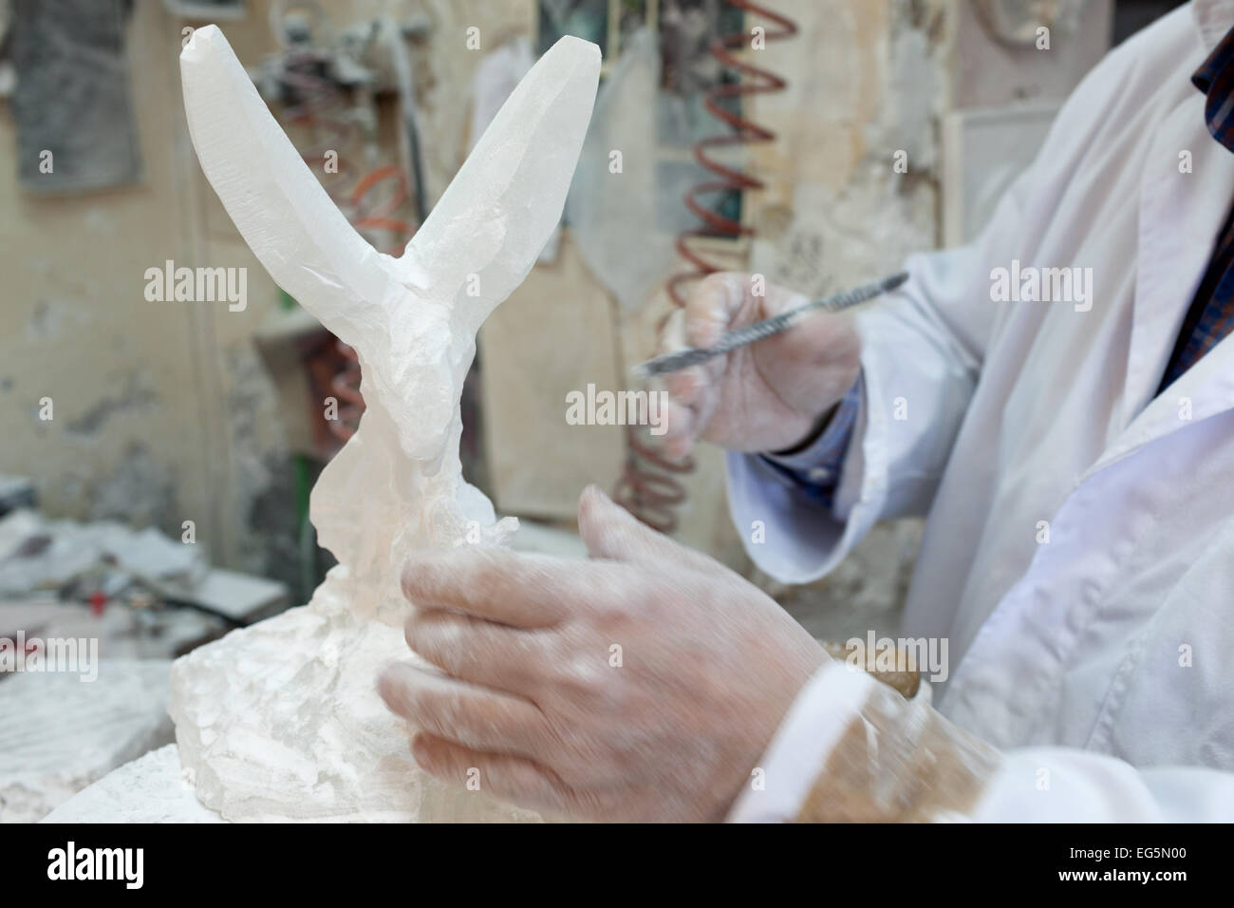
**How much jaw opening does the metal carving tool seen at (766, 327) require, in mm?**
10

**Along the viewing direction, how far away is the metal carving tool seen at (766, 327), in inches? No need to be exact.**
27

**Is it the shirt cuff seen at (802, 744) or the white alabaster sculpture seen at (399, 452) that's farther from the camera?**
white alabaster sculpture

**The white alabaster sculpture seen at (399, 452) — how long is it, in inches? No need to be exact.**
15

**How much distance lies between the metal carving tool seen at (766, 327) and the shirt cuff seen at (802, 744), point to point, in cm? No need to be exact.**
29

